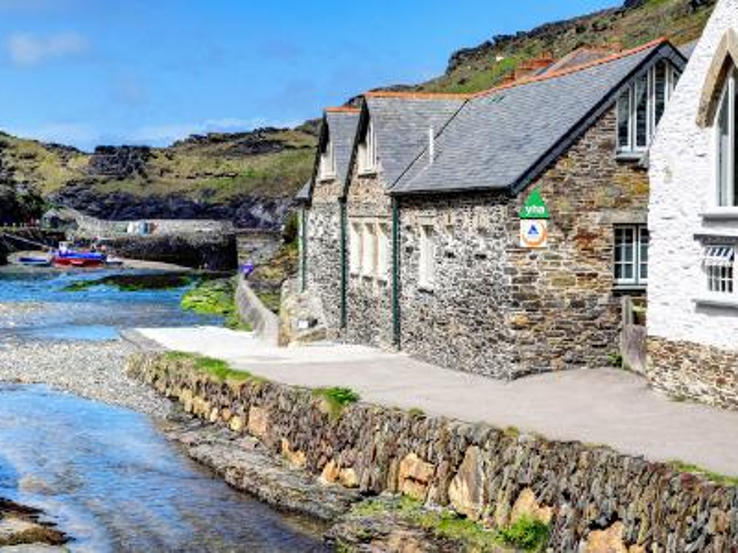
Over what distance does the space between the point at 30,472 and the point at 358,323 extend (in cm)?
1271

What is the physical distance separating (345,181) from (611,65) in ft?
36.0

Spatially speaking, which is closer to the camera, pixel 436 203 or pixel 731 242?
pixel 731 242

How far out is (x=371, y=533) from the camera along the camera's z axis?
56.5 ft

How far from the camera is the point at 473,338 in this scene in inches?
981

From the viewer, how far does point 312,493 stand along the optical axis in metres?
19.8

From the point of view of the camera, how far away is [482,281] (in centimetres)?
2455

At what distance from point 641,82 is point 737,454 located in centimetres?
1165

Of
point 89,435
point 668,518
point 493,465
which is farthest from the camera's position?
point 89,435

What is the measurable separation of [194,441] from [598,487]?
472 inches

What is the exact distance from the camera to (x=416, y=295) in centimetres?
2836

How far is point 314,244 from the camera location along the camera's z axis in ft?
128

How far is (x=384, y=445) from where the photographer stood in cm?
1925

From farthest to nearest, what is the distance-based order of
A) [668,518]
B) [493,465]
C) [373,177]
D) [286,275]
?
[286,275] → [373,177] → [493,465] → [668,518]

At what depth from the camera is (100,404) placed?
29897mm

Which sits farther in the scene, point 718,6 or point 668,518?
point 718,6

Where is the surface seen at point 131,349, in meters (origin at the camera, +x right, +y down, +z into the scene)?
(-7.76, 2.39, 39.42)

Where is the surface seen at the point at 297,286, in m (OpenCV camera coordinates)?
(-2.58, 0.37, 43.91)

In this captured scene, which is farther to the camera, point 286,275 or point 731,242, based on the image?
point 286,275

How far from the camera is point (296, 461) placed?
21.8 metres

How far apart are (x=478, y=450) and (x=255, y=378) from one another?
343 inches

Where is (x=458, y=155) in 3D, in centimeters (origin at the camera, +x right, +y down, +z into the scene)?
(207, -279, 2804)

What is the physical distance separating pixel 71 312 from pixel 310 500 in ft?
130
